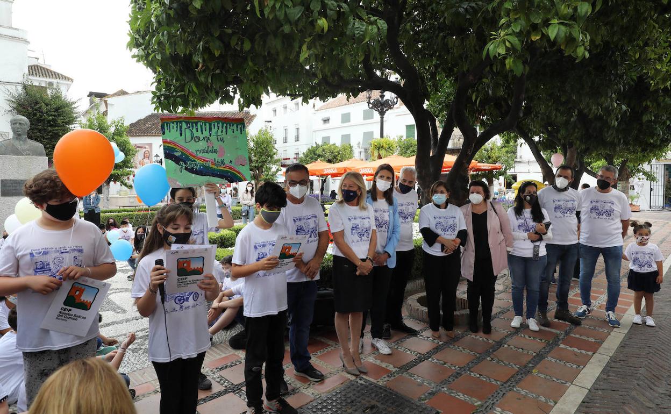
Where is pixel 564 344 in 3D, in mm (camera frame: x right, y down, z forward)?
(2653, 1596, 4676)

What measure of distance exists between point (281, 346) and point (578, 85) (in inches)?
230

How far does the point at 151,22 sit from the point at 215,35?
635 mm

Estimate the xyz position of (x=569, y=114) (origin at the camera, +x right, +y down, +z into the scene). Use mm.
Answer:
(4661, -1840, 8062)

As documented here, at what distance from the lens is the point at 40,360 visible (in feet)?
8.07

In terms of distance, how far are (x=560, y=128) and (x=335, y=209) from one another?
7775 millimetres

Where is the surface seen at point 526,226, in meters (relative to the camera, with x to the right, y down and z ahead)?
(2.45, 0.25, 5.20)

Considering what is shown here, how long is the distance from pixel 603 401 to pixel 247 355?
305cm

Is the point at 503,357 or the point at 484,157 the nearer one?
the point at 503,357

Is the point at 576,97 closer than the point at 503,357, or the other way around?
the point at 503,357

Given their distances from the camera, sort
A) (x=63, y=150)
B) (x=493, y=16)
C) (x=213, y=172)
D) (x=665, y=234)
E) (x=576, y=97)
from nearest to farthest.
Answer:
(x=63, y=150), (x=213, y=172), (x=493, y=16), (x=576, y=97), (x=665, y=234)

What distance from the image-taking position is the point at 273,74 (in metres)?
3.81

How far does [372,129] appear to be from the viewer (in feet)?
142

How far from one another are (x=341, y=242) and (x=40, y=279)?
7.75ft

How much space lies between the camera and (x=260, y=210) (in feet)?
10.8

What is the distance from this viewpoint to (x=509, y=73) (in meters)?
6.24

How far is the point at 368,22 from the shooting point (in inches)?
130

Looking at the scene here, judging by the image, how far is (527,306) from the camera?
522cm

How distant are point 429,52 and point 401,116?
117 feet

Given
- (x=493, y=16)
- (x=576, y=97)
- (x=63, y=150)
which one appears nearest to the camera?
(x=63, y=150)

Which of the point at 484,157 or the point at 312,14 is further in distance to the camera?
the point at 484,157

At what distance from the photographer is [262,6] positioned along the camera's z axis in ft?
9.69

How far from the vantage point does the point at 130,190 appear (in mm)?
36656
